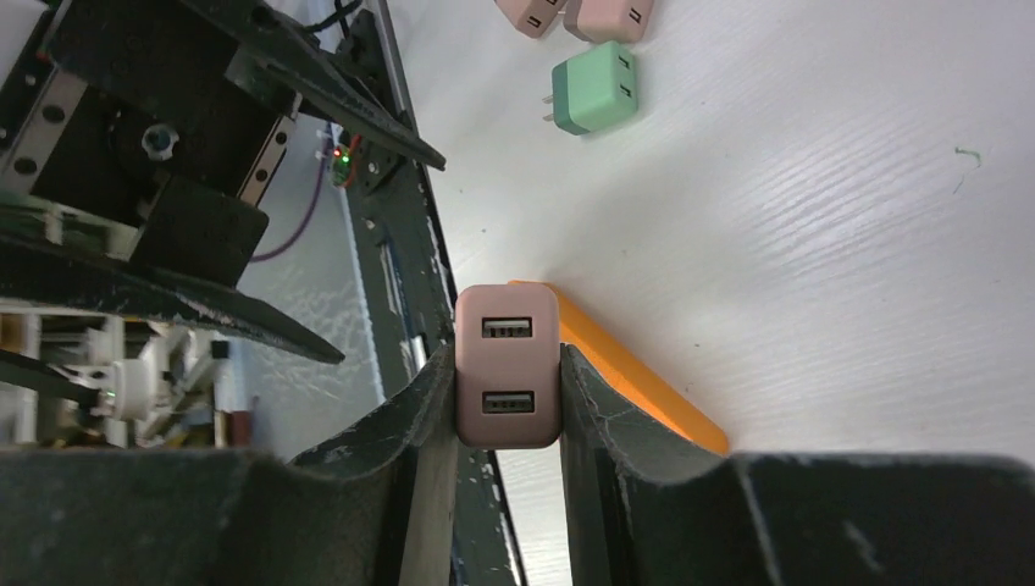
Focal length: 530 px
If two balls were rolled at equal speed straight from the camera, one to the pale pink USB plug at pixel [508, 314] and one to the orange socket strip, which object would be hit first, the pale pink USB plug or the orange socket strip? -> the pale pink USB plug
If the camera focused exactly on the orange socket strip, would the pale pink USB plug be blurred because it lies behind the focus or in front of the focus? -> in front of the focus
